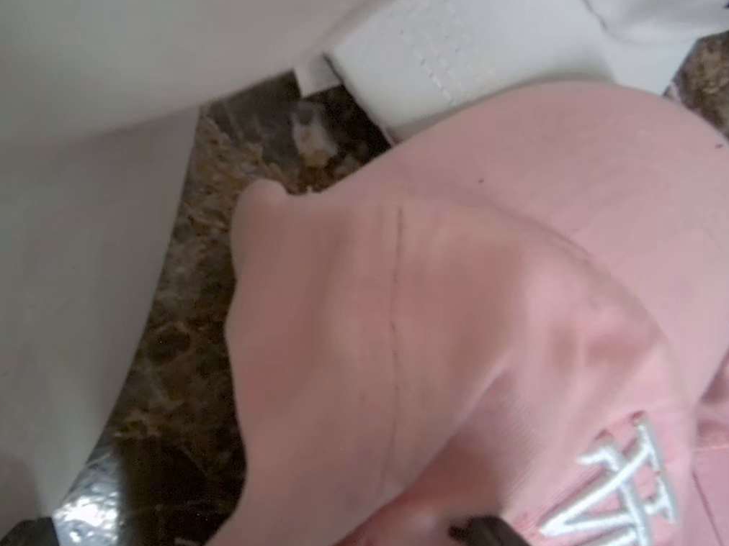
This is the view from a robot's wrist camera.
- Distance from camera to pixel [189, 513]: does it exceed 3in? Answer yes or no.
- Yes
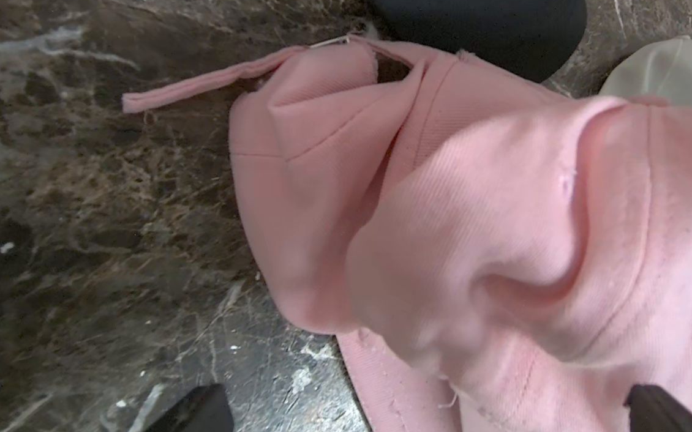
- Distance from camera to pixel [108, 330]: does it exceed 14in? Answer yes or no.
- No
